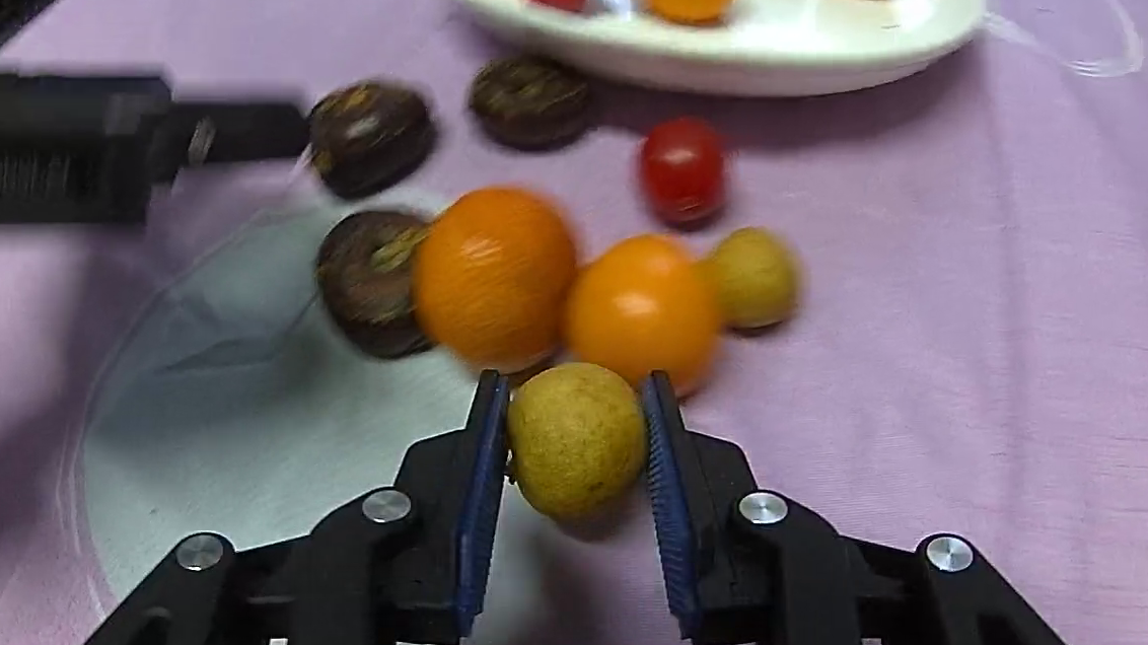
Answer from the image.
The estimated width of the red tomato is 2.5 cm.
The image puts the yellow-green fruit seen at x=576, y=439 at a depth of 10.7 cm.
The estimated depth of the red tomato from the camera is 17.2 cm.
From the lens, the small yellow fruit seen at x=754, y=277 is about 14.7 cm away.
